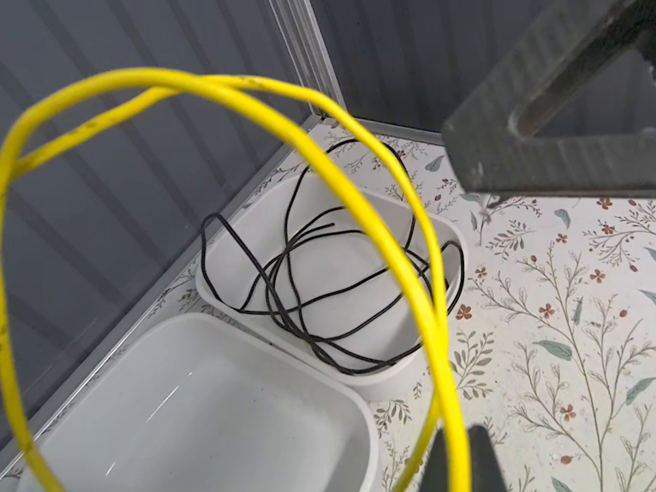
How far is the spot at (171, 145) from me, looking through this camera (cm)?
Seen from the camera, the spot at (171, 145) lies at a depth of 59.3 centimetres.

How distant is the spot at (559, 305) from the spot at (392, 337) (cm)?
Measured point to point, the spot at (392, 337) and the spot at (559, 305) are 16.0 centimetres apart.

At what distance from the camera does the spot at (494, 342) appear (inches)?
The range from the camera to the spot at (494, 342) is 15.9 inches.

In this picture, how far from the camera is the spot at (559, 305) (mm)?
The spot at (559, 305) sits 400 millimetres from the camera.

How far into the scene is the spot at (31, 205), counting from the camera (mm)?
The spot at (31, 205) is at a depth of 507 millimetres.

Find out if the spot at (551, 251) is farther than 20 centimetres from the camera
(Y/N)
Y

